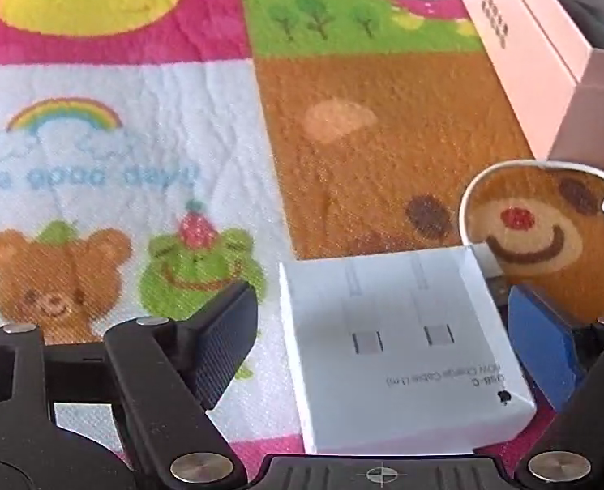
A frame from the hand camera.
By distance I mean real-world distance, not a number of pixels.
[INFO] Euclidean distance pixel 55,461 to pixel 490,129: 27.0 centimeters
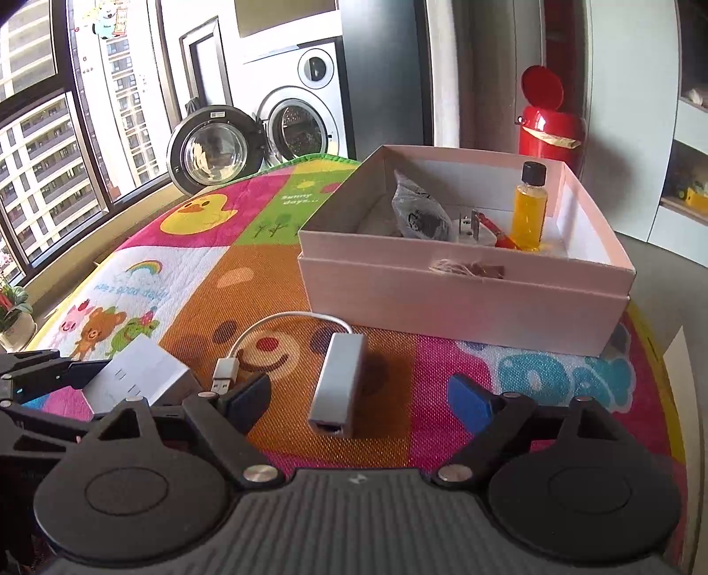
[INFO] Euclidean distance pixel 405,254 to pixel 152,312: 23.3 centimeters
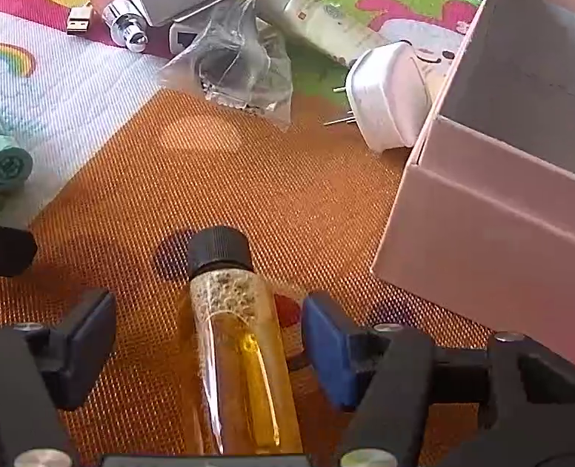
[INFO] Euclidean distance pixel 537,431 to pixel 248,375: 7.4 centimeters
